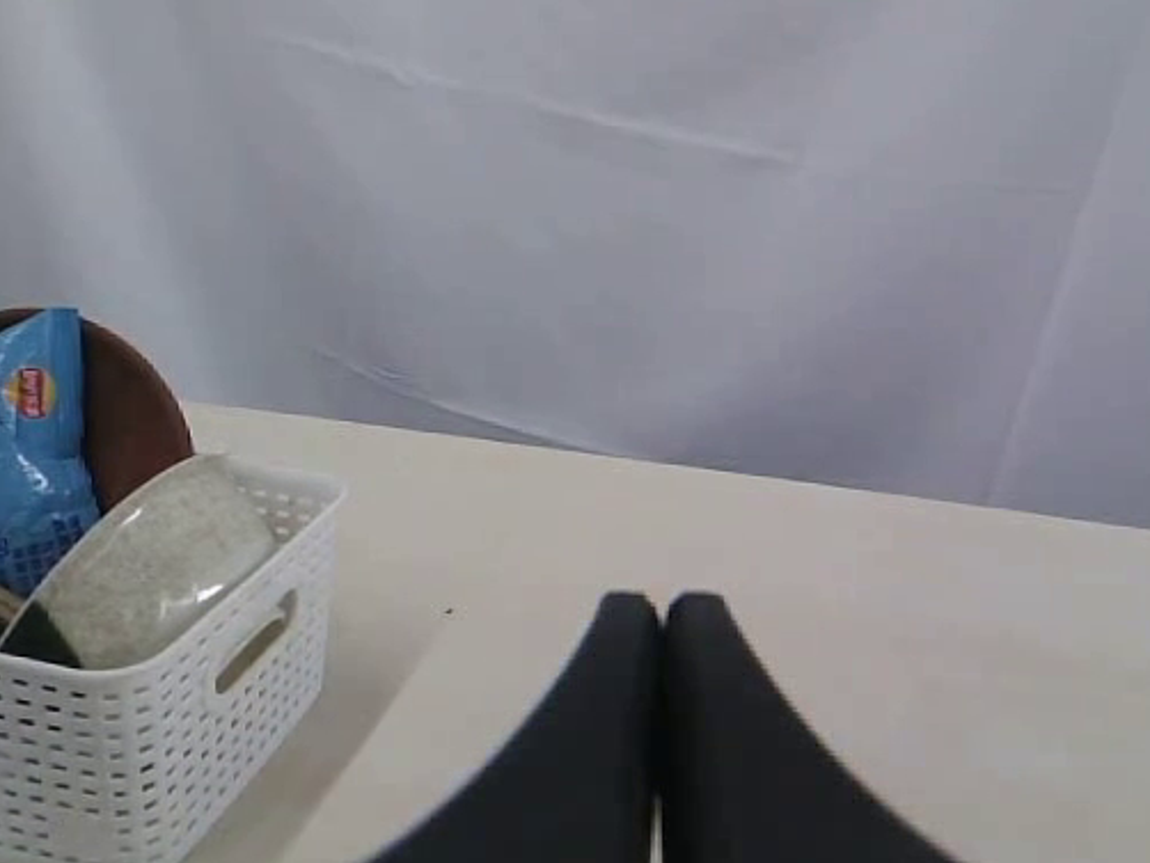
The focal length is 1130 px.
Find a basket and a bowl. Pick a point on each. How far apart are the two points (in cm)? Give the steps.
Basket: at (53, 770), depth ≈ 35.0 cm
Bowl: at (182, 541), depth ≈ 38.7 cm
Offset across the image ≈ 7.0 cm
Depth offset = 38.7 − 35.0 = 3.7 cm
Total distance = √(offset across the image² + depth offset²) = √(7.0² + 3.7²) = 7.9 cm
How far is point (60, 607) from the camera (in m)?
0.359
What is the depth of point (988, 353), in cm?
83.8
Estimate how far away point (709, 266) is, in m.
0.856
